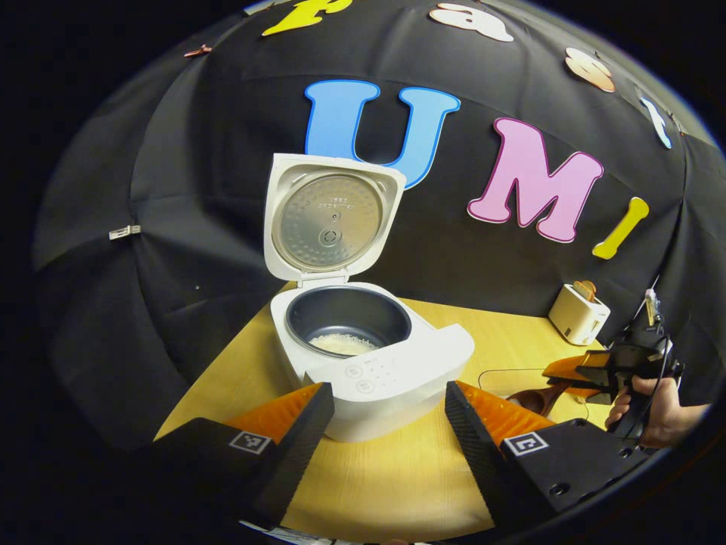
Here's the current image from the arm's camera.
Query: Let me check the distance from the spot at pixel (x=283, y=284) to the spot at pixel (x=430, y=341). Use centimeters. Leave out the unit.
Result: 61.8
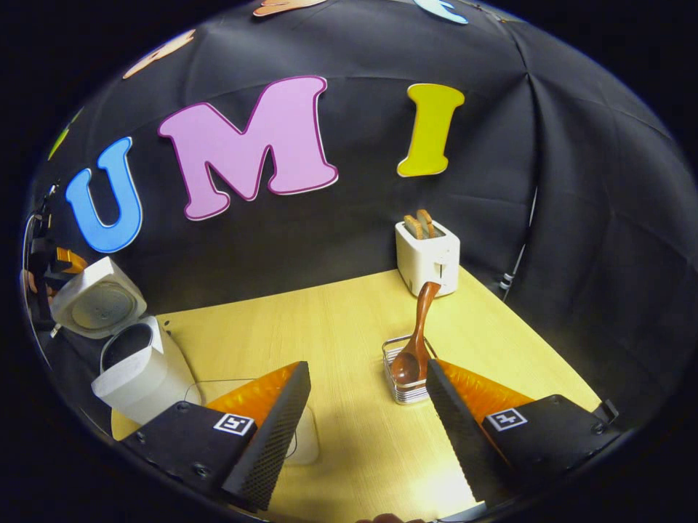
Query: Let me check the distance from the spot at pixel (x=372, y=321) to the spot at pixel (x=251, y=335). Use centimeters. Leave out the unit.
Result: 31.2
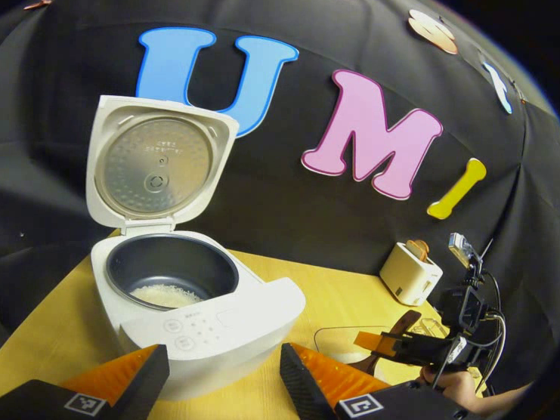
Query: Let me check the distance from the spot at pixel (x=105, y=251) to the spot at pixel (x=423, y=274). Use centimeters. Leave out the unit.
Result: 83.8
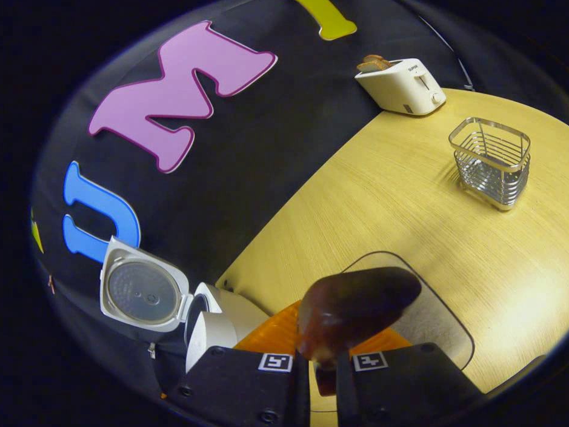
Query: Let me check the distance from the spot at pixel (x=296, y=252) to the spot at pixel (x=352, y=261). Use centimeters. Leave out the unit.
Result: 15.7
